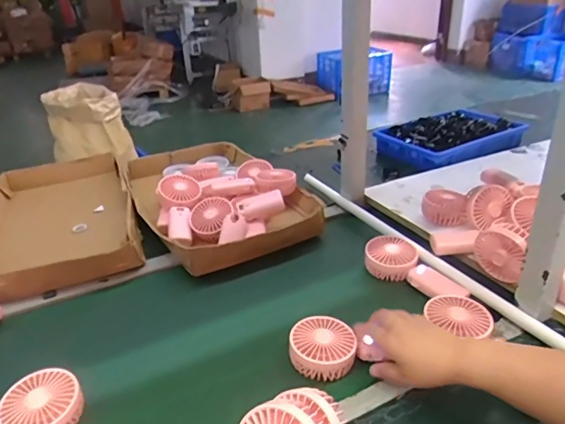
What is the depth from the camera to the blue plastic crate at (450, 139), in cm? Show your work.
Opposite edges: (387, 157), (522, 123)
Real span parallel to the image plane ≈ 38.0 cm
Apparent span = sqrt((522 - 387)^2 + (157 - 123)^2) = 139 px
Focal length ≈ 460 px
Distance = focal length * real span / apparent span = 460 * 38.0 / 139 = 125.8 cm
